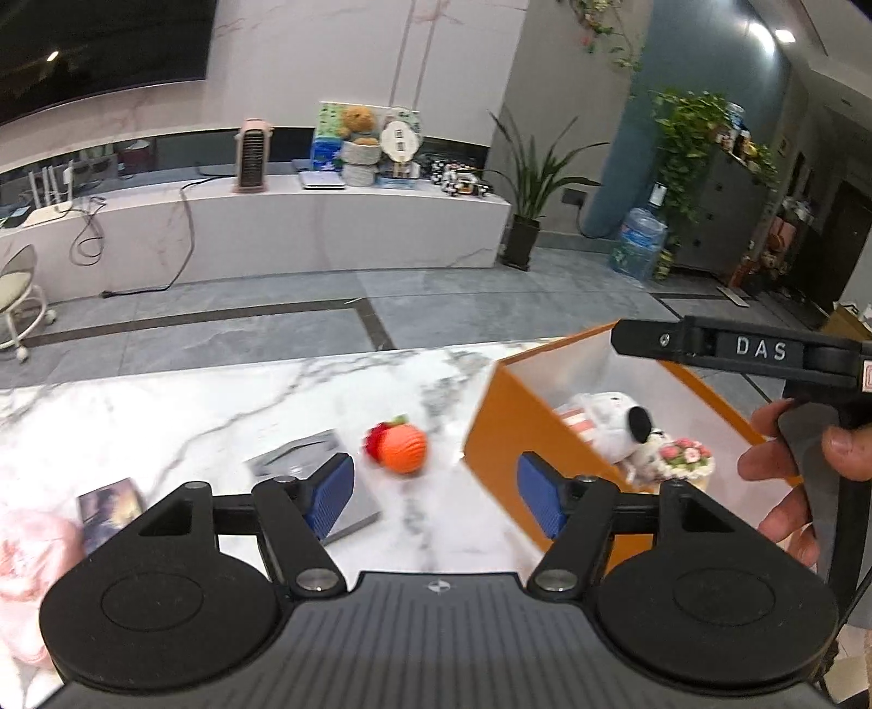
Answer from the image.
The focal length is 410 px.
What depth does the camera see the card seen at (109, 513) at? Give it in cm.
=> The camera is 21.7 centimeters from the card seen at (109, 513).
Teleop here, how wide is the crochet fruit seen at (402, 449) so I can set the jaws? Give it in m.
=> Something like 0.054 meters.
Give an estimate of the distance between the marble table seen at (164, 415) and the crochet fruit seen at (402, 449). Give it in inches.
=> That's roughly 9.4 inches.
